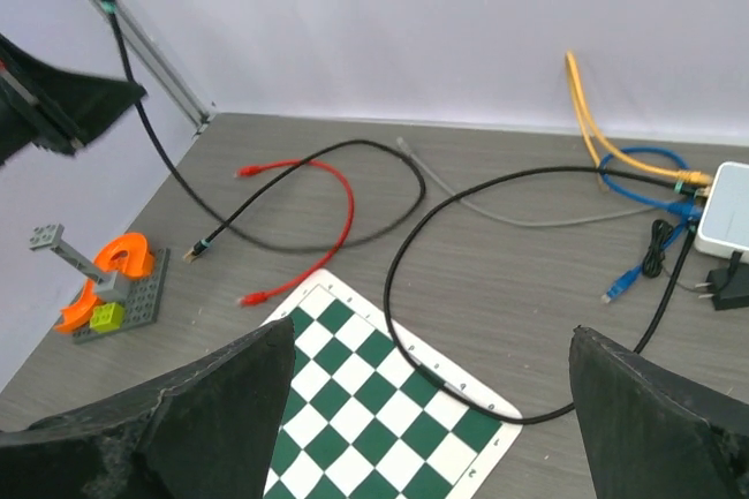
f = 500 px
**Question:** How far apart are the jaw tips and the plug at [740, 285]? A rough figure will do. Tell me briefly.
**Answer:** The separation between the fingertips and the plug at [740, 285] measures 0.43 meters.

